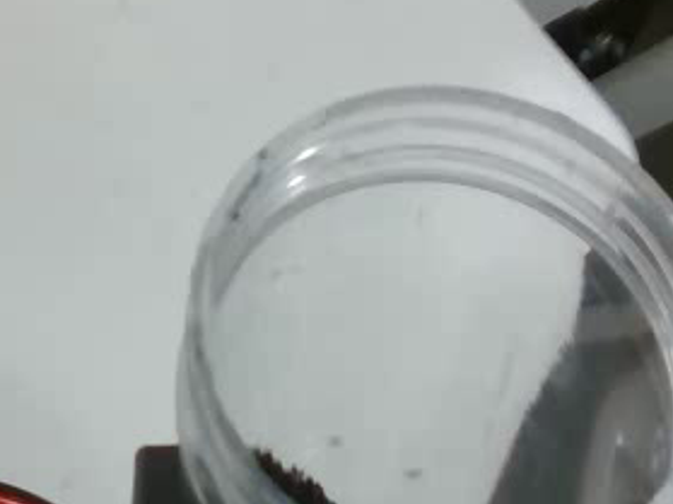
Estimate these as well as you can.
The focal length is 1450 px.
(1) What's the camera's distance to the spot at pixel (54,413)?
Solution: roughly 52.2 cm
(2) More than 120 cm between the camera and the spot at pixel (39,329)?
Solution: no
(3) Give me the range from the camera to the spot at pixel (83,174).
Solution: roughly 57.1 cm
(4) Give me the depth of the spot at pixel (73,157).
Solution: roughly 57.1 cm
